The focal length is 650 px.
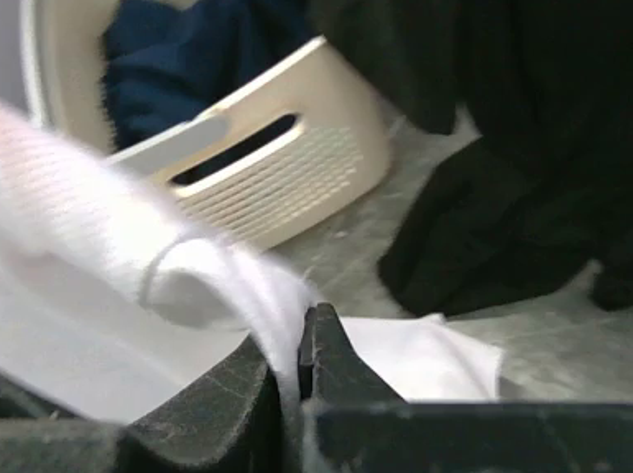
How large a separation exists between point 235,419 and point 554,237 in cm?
47.2

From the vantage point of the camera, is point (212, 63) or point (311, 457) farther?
point (212, 63)

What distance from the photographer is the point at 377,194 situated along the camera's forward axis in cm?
61.3

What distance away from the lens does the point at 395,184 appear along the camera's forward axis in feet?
2.006

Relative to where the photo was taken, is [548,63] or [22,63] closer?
[548,63]

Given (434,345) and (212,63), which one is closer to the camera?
(434,345)

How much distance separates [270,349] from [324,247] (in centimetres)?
49.4

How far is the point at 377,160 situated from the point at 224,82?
16.1cm

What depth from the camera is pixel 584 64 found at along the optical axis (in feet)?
1.533

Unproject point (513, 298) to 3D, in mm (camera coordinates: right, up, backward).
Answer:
(155, -48, -504)

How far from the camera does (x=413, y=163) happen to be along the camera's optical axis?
617mm

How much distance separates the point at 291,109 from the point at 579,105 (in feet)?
0.738

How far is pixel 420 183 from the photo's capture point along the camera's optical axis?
602mm

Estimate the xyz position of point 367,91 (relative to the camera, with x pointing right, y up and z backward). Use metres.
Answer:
(0.043, 0.121, -0.539)

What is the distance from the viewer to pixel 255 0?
25.18 inches

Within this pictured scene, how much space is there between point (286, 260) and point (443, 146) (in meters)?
0.183

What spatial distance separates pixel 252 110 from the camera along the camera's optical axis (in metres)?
0.468

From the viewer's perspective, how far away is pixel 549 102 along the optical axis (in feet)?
1.633

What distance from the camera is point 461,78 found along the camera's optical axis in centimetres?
43.1

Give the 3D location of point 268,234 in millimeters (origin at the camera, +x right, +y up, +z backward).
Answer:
(-43, 2, -595)

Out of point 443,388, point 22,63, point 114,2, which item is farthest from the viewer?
point 22,63

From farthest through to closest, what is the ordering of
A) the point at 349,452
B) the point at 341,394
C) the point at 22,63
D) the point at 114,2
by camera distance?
the point at 22,63 > the point at 114,2 > the point at 341,394 > the point at 349,452

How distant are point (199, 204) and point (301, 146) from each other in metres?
0.096
